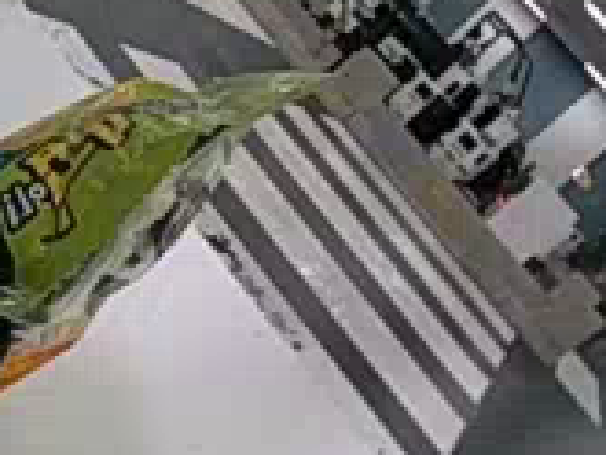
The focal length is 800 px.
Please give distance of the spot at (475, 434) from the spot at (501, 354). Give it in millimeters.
Just about 1731 mm.

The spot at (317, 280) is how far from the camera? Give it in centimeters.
It's roughly 338.9 cm from the lens.

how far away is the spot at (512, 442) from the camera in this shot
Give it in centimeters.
Estimated at 400.5 cm.

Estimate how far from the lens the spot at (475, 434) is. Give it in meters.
Roughly 3.627 m from the viewpoint.

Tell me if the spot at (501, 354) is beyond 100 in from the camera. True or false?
True.

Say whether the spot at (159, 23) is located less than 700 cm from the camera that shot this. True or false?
True.

